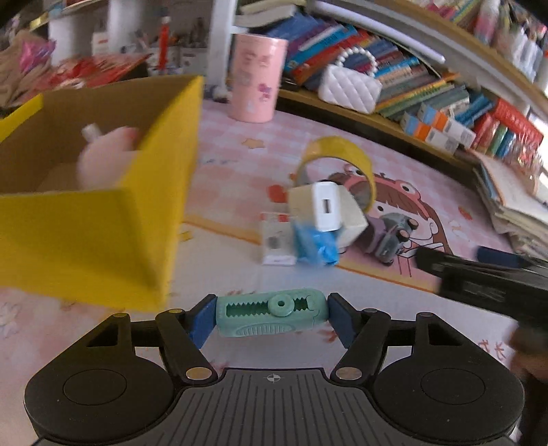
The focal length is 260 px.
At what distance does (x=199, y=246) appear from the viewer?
0.23 metres

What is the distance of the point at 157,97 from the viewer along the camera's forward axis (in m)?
0.23

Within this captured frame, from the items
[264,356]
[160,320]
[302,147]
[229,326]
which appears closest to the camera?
[160,320]

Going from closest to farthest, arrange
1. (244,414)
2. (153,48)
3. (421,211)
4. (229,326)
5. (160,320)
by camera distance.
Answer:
1. (244,414)
2. (160,320)
3. (229,326)
4. (421,211)
5. (153,48)

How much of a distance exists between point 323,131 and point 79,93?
16.69 inches

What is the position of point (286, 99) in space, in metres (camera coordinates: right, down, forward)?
(0.026, -0.304, 0.511)

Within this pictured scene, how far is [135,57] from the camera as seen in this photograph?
1.561ft

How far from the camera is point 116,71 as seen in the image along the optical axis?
0.42 meters

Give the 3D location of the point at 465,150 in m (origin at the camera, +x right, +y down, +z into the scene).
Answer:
(0.447, -0.204, 0.453)

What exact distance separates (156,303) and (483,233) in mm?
509

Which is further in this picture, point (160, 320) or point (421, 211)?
point (421, 211)

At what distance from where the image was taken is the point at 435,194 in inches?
15.87

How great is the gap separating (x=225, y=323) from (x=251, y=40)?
16.12 inches

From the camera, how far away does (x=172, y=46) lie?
0.57 m

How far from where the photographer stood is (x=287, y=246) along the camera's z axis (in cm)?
22.8

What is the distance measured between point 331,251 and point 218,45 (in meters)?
0.50

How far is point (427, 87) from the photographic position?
44.0cm

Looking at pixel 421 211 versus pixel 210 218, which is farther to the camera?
pixel 421 211

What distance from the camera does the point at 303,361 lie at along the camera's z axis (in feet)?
0.57

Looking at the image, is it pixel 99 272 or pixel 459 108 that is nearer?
pixel 99 272

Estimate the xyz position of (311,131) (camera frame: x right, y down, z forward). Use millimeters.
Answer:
(69, -199, 451)

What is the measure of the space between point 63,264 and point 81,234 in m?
0.04

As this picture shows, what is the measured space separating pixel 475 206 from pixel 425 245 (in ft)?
0.89
